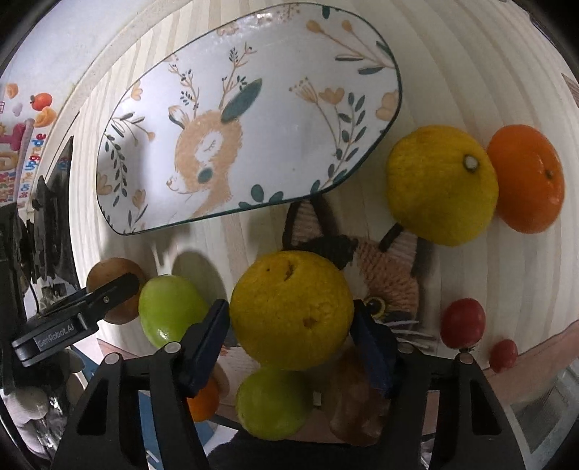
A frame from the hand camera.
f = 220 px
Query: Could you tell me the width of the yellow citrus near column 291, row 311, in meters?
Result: roughly 0.059 m
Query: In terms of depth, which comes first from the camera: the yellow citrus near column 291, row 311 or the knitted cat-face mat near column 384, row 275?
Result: The yellow citrus.
